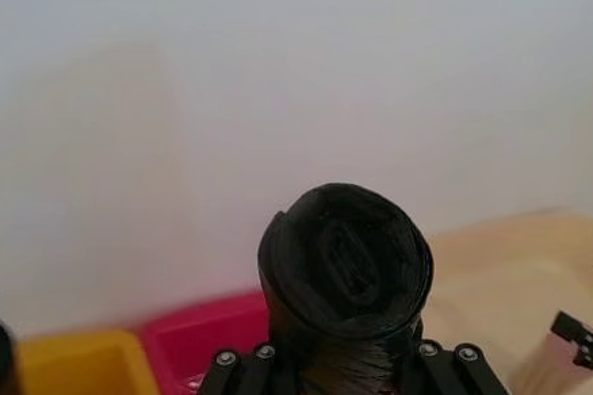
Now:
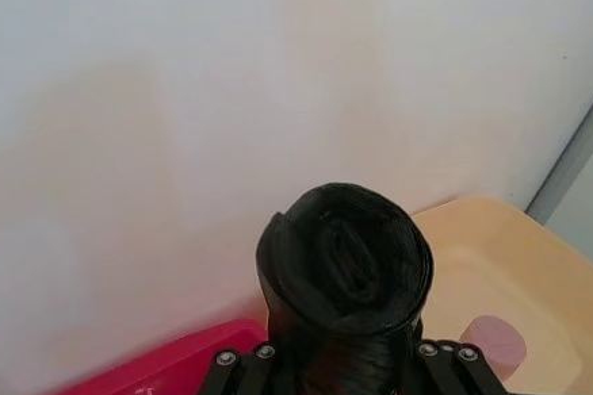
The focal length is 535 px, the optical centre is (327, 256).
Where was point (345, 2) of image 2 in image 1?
[504, 4]
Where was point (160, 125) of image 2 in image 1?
[336, 86]
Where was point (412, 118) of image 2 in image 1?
[533, 122]
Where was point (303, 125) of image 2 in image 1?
[443, 109]
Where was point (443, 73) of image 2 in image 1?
[571, 84]
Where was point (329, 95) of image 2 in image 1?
[470, 86]
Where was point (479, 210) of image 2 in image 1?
[575, 227]
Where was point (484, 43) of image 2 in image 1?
out of view
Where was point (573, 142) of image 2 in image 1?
out of view
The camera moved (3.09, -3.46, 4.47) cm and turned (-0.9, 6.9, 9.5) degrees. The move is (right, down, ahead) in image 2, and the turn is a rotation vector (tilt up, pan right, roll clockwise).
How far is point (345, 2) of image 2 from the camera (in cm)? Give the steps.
In image 1: (504, 4)
Lens distortion: small
Corrected for the turn = (504, 4) rotated by (0.9, -6.9, -9.5) degrees = (393, -19)
Parallax in x = 393 − 345 = 48 px
Pixels from centre = 393 − 327 = 66 px
Depth = (focal length × move right − pixels from centre × move ahead) / parallax = (535 × 3.09 − 66 × 4.47) / 48 = (1653.15 − 295.02) / 48 = 1358.13 / 48 = 28.3 cm
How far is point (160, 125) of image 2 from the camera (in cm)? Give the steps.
In image 1: (336, 86)
Lens distortion: small
Corrected for the turn = (336, 86) rotated by (0.9, -6.9, -9.5) degrees = (242, 81)
Parallax in x = 242 − 160 = 82 px
Pixels from centre = 242 − 327 = -85 px
Depth = (focal length × move right − pixels from centre × move ahead) / parallax = (535 × 3.09 − (-85) × 4.47) / 82 = (1653.15 − (-379.95)) / 82 = 2033.1 / 82 = 24.8 cm
